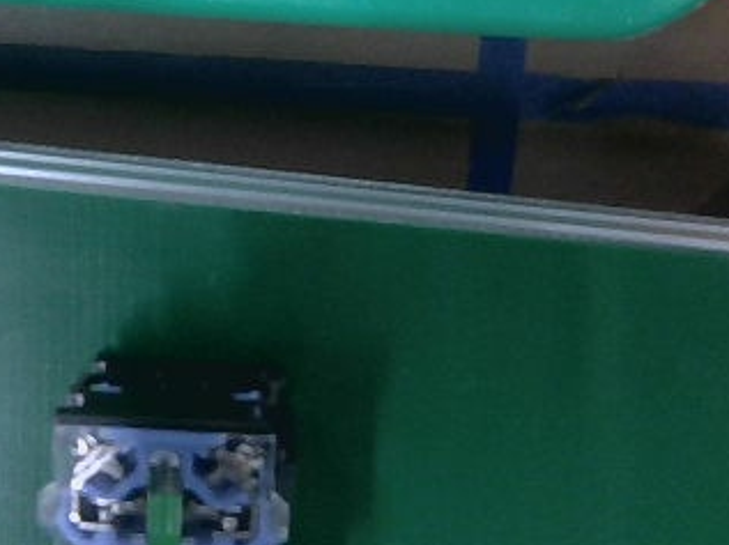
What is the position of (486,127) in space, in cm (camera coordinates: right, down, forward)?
(2.7, -3.2, 23.8)

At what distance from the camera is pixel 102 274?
0.17 meters

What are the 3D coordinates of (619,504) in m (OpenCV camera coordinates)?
(0.043, 0.039, 0.184)

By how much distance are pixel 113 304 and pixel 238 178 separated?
29 millimetres

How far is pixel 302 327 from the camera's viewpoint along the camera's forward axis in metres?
0.17

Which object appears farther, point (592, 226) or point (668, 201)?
point (668, 201)

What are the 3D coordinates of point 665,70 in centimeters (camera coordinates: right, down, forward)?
(6.4, -4.3, 23.5)

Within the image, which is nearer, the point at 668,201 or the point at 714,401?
the point at 714,401

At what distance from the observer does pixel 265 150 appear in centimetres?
23.7

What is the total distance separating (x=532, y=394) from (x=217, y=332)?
0.05 meters

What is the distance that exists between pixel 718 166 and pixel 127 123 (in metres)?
0.13

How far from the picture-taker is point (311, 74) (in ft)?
0.77

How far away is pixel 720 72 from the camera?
0.24 metres

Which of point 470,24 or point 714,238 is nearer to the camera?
point 714,238

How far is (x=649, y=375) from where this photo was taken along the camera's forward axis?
0.18 m

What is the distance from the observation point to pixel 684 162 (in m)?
0.24

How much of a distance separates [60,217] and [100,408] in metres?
0.03

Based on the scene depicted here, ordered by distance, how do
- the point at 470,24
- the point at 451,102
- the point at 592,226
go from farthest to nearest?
the point at 451,102 > the point at 470,24 > the point at 592,226

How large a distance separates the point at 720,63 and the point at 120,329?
0.465 feet

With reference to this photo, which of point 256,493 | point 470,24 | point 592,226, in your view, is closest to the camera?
point 256,493

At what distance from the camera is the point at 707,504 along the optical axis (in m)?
0.18

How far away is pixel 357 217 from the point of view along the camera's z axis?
170 millimetres

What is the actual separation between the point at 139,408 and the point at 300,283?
3.3cm
